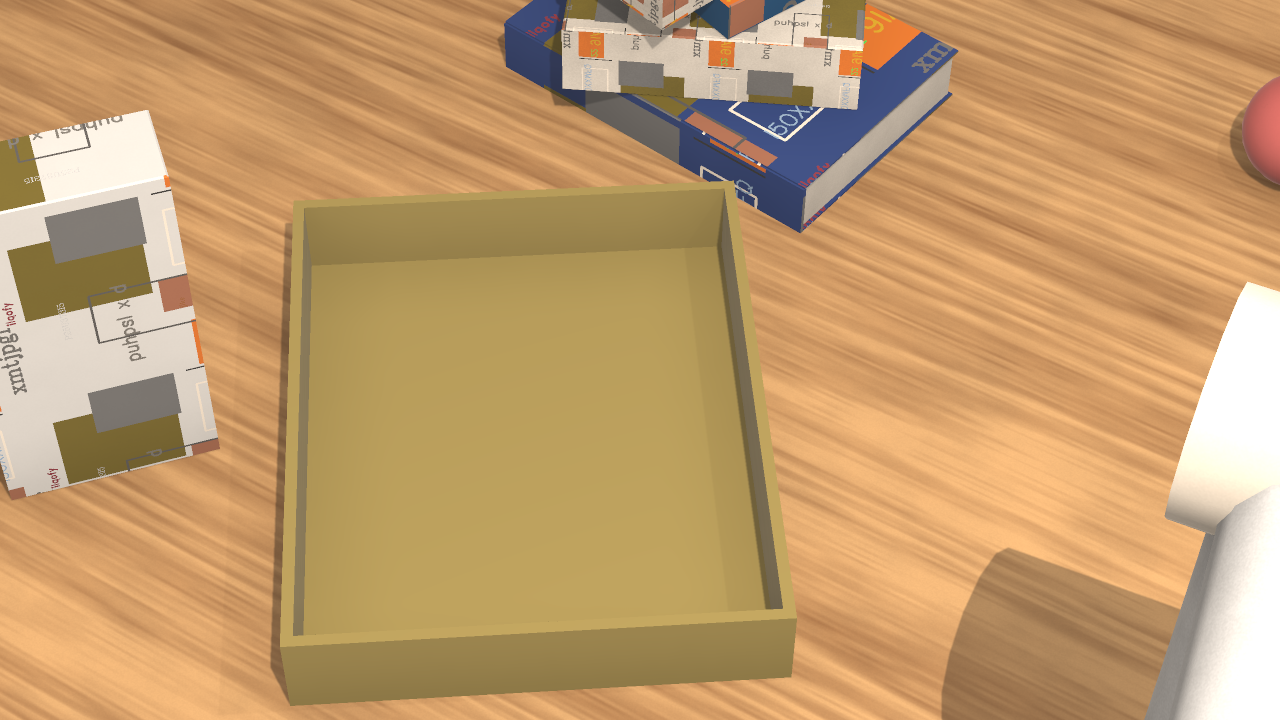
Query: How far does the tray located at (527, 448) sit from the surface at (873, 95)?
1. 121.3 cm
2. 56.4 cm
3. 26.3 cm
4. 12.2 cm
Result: 3.
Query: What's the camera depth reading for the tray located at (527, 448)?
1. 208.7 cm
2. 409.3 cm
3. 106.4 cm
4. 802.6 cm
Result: 3.
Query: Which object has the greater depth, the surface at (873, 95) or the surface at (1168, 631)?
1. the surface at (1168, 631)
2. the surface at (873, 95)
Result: 2.
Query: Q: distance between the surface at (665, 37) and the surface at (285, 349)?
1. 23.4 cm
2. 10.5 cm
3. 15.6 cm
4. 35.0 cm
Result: 1.
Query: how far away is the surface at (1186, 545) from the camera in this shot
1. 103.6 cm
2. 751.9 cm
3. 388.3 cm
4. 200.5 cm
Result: 1.
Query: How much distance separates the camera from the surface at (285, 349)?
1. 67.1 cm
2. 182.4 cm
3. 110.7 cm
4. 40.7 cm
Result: 3.
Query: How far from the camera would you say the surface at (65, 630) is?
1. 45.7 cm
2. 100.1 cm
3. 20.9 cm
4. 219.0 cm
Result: 2.
